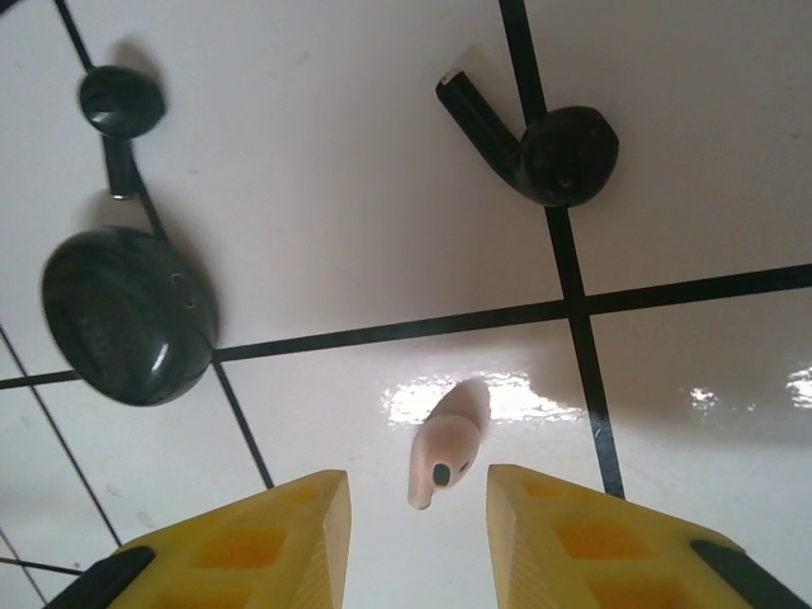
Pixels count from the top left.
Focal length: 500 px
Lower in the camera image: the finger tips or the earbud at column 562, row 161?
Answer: the finger tips
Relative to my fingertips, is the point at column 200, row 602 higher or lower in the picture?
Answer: lower
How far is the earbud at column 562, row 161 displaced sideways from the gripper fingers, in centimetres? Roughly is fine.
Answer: 2 to the right
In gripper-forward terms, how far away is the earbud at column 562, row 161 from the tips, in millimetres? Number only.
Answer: 15
